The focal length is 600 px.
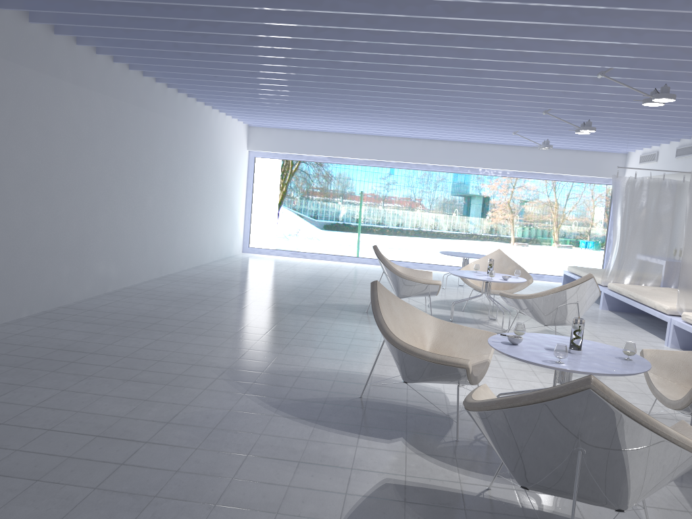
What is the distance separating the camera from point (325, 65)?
569 centimetres

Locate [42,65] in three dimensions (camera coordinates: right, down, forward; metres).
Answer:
(-2.58, -1.66, 5.11)

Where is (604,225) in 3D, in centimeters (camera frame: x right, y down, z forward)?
(546, -72, 1267)

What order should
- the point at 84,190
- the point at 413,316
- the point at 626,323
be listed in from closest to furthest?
the point at 413,316 < the point at 84,190 < the point at 626,323

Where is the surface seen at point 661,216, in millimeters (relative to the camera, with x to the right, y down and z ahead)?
(4309, -585, 8173)

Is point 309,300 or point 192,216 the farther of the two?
point 192,216

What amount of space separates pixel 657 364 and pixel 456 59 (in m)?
3.00

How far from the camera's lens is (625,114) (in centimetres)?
709

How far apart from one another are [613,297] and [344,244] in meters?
6.31

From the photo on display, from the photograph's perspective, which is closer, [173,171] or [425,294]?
[425,294]

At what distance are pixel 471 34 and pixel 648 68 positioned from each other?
5.27ft

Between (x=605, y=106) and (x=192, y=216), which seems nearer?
(x=605, y=106)

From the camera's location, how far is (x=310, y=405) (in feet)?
11.8

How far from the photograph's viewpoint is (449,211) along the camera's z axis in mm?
12987

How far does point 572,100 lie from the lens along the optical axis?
255 inches

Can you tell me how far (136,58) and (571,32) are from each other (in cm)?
432

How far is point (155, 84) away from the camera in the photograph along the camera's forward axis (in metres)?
7.29

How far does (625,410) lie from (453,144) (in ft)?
31.7

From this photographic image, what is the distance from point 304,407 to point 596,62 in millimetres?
3531

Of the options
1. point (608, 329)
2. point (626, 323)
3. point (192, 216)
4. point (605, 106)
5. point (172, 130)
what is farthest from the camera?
point (192, 216)

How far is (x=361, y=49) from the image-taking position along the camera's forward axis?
4.96m

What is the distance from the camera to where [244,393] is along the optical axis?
3701 millimetres

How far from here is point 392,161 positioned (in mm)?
11261
